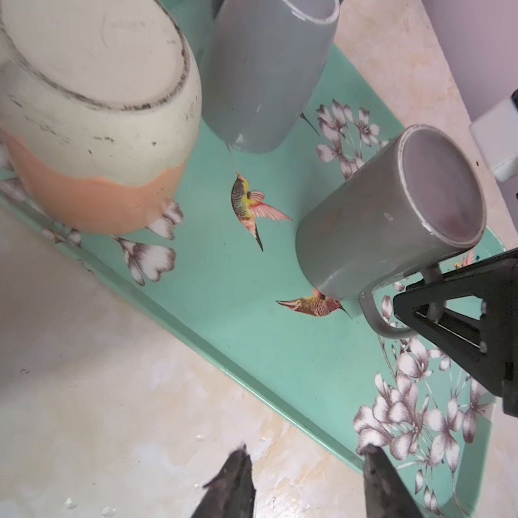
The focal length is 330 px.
Out of the upturned tall grey cup and the upturned peach-and-cream mug seen at (92,118), the one positioned closer to the gripper's fingertips is the upturned peach-and-cream mug.
Left/right direction to push the grey mug seen at (384,215) to the green flowered tray seen at (235,307): left.
In this shot, the vertical image direction of the upturned peach-and-cream mug seen at (92,118) with respect to the grey mug seen at (384,215) is up.
the upturned peach-and-cream mug seen at (92,118) is the destination; in depth from the camera, the grey mug seen at (384,215) goes closer
Compared with the green flowered tray seen at (235,307), the upturned peach-and-cream mug seen at (92,118) is, in distance from the camera, closer.
Sliding the green flowered tray seen at (235,307) over to the upturned tall grey cup would move it in the image in this vertical direction: up.
